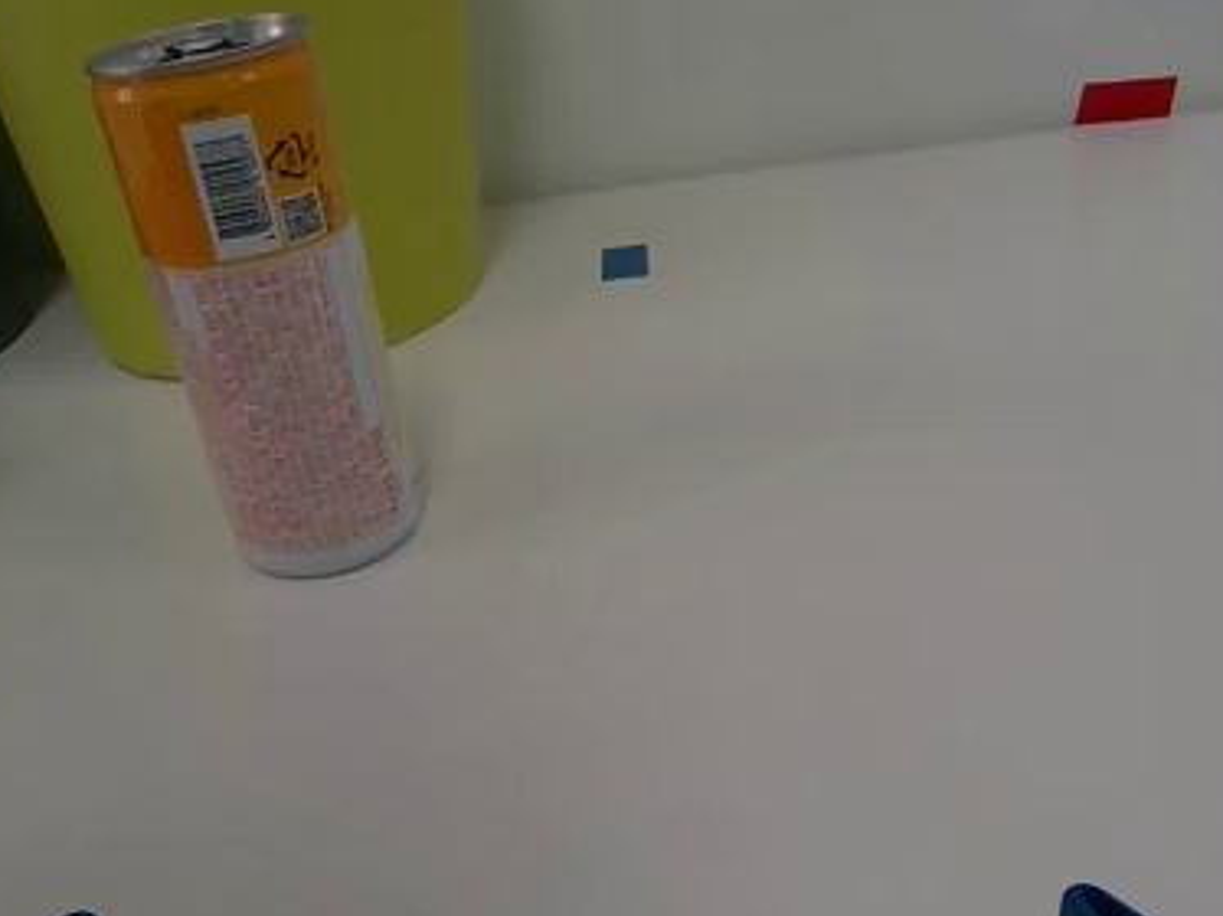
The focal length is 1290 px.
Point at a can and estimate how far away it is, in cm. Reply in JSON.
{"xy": [230, 181], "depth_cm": 28.3}
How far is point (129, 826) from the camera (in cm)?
26.9
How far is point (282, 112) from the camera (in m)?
0.28
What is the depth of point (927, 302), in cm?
44.7
